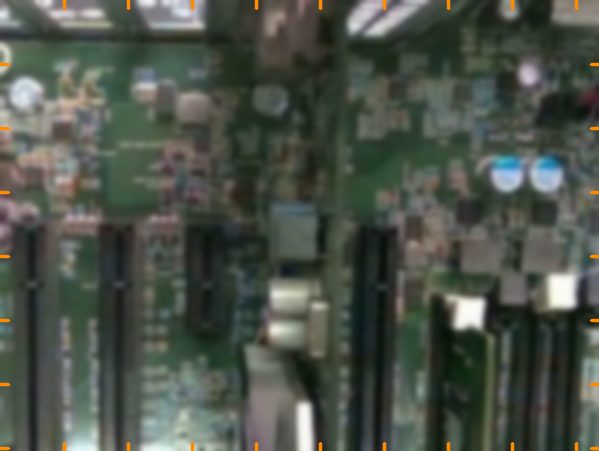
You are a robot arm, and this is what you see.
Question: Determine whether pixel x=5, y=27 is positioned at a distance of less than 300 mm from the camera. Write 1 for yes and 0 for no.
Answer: 1

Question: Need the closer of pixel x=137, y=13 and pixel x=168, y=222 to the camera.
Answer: pixel x=137, y=13

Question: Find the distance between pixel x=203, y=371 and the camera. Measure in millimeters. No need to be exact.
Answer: 199

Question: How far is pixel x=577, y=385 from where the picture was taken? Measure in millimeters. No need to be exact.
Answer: 205

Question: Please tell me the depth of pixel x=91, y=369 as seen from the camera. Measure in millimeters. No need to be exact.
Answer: 196

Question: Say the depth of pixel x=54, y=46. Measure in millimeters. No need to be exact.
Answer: 190

